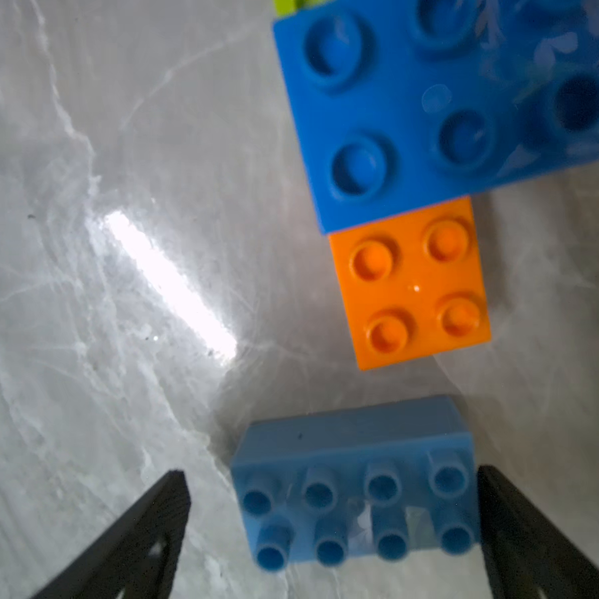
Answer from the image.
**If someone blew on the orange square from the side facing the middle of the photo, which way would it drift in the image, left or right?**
right

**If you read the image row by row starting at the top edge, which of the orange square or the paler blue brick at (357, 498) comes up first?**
the orange square

